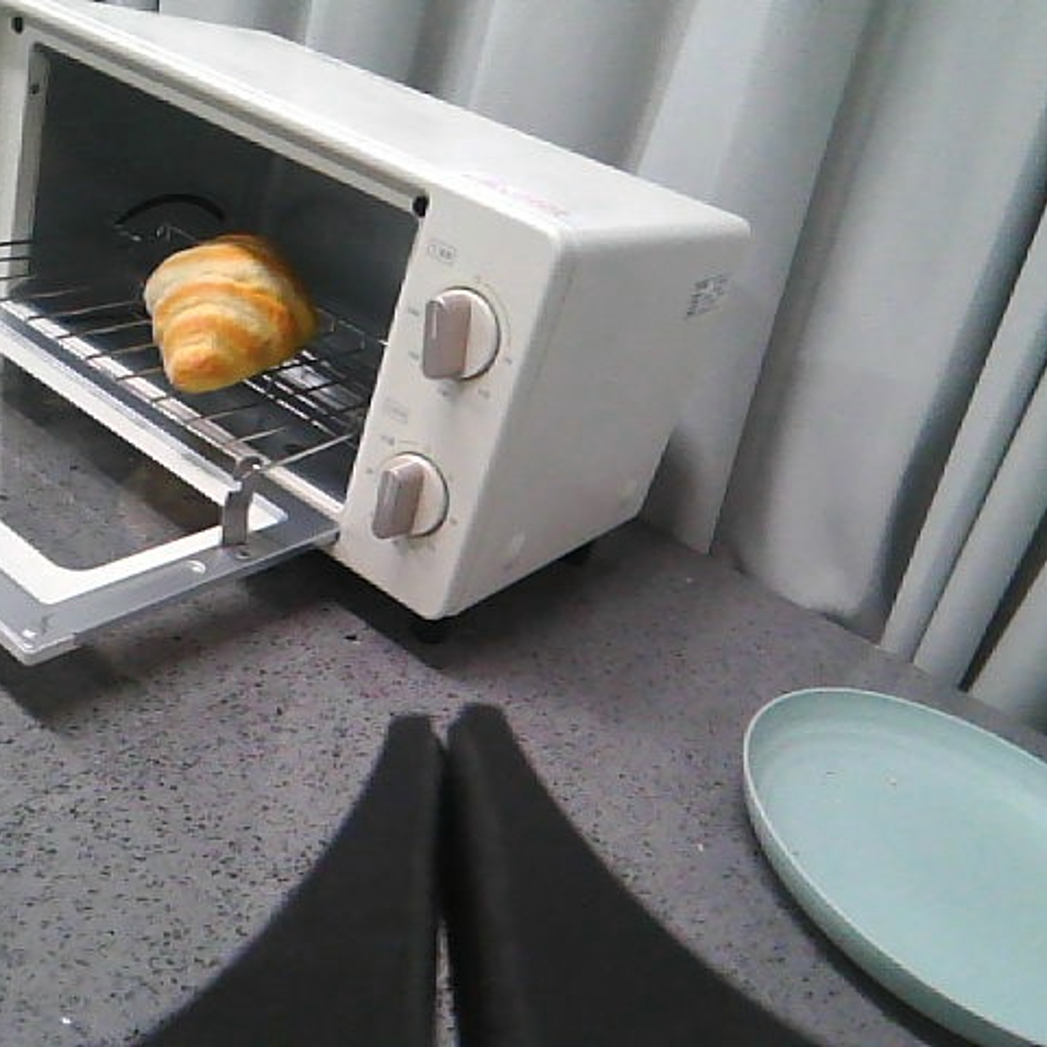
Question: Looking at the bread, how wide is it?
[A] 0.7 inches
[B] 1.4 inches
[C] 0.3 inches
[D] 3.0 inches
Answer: [D]

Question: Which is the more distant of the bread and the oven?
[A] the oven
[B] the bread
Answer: [B]

